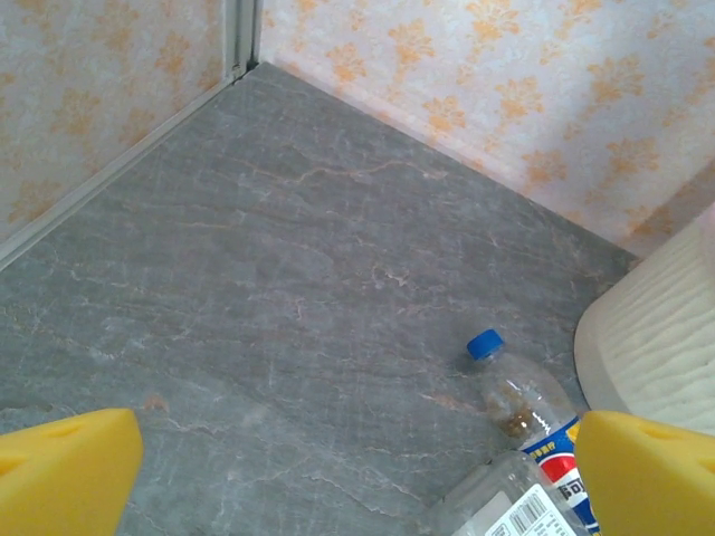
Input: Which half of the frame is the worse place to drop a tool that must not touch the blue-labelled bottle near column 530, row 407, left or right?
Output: Right
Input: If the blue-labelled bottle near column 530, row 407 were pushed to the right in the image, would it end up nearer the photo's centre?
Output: No
